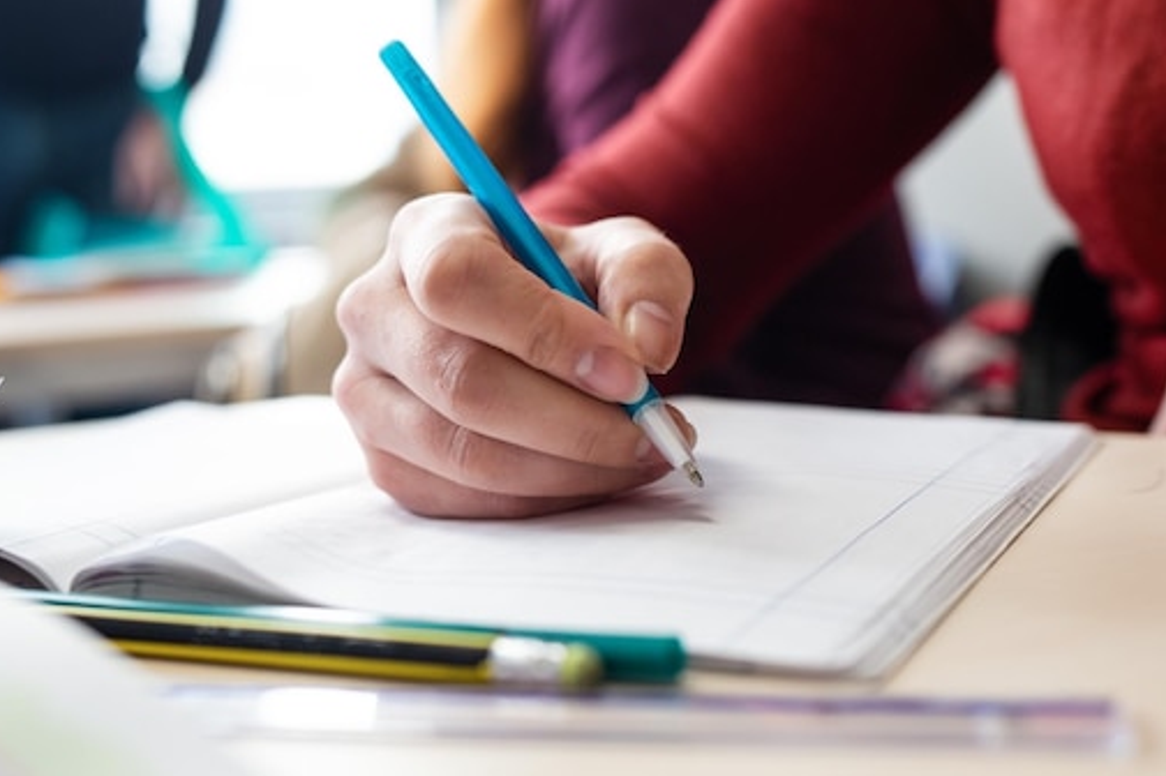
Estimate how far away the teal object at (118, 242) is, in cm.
156.5
